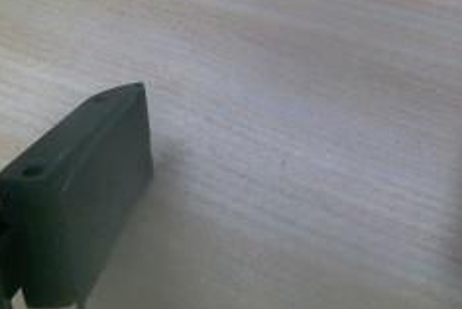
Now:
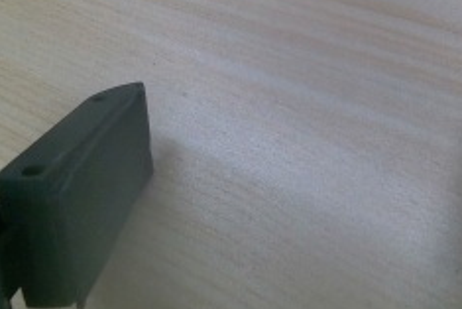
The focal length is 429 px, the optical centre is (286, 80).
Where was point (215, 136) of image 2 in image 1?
[151, 45]
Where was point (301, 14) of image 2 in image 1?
out of view
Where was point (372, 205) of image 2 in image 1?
[290, 89]
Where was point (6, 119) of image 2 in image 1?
out of view
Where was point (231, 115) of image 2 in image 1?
[165, 27]
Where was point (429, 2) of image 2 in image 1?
out of view
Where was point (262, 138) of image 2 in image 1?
[193, 44]
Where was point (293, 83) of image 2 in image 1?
out of view
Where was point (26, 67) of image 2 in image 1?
out of view
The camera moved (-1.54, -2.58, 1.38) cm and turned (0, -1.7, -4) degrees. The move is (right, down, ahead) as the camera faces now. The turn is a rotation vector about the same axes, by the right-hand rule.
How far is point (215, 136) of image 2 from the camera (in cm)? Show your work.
Same point in image 1: (151, 45)
Lens distortion: small
Without the rotation = (151, 45) rotated by (0, 1.7, 4) degrees = (168, 36)
Shift in y = 36 - 136 = -100 px
Pixels from centre = 36 - 80 = -44 px
Depth = (focal length * move down - pixels from centre * move ahead) / shift = (429 * (-2.58) - (-44) * 1.38) / (-100) = (-1106.82 - (-60.72)) / (-100) = -1046.1 / (-100) = 10.5 cm
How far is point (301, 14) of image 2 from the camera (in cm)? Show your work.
Same point in image 1: out of view, so can't triangulate
Depth: about 12.2 cm
